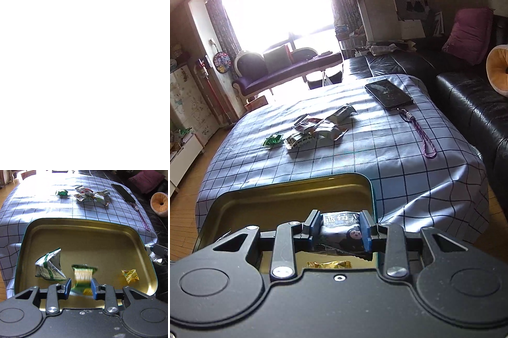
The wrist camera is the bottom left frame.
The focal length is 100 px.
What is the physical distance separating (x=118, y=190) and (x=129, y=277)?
0.466 metres

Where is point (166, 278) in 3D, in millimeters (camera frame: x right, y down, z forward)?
(631, 184, 568)

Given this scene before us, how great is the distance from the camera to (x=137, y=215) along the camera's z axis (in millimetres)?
384

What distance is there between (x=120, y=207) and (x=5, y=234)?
1.436ft

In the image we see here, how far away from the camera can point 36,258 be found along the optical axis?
20.8 cm

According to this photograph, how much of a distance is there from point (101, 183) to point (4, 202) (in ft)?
1.601

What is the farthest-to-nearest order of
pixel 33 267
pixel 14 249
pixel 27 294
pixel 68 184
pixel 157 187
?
pixel 157 187 > pixel 68 184 > pixel 14 249 > pixel 33 267 > pixel 27 294

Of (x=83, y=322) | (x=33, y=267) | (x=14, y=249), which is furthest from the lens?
(x=14, y=249)

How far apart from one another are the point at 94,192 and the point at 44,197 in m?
0.203

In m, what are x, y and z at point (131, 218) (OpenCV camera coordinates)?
(0.190, -0.141, 0.359)

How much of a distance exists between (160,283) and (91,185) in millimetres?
745

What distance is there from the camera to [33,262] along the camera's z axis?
202mm

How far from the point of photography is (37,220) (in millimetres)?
223

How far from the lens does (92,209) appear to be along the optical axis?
1.080ft

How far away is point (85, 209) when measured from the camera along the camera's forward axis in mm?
318

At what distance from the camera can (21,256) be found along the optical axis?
7.18 inches

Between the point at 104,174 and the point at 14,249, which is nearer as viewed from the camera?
the point at 14,249

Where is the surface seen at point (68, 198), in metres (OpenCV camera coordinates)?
(-0.057, -0.204, 0.335)

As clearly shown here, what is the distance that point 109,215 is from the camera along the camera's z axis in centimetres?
33.2

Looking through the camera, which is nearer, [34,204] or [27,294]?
[27,294]

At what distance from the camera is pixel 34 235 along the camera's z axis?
23.1 centimetres

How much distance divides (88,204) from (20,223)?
0.782ft

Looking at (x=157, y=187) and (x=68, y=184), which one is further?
(x=157, y=187)
